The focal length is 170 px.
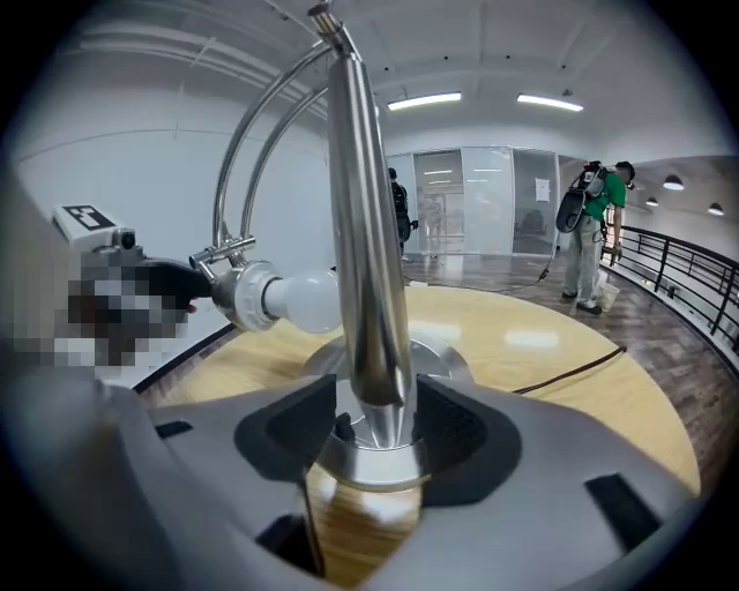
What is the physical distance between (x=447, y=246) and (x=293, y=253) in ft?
11.29

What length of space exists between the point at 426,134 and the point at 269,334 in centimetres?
495.8

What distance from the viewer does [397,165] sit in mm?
3773

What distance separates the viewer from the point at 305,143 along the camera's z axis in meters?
2.45

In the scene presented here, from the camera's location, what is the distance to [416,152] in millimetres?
3440

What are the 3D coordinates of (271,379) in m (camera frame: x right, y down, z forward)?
(-0.117, 0.105, 0.179)

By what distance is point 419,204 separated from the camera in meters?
3.94

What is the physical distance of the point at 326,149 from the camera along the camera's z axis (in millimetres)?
2920

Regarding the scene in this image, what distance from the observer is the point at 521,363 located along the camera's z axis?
160 mm

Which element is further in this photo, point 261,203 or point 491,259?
point 491,259

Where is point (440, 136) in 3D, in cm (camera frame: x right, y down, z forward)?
(161.7, -353.8, 305.8)

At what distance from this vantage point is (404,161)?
3663 millimetres

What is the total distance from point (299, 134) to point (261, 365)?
3.68 meters

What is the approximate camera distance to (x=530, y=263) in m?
2.73

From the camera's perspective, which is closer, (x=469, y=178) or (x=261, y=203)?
(x=261, y=203)

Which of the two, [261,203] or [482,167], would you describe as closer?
[261,203]

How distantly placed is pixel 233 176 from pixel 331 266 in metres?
2.19

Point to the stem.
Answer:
[363,289]
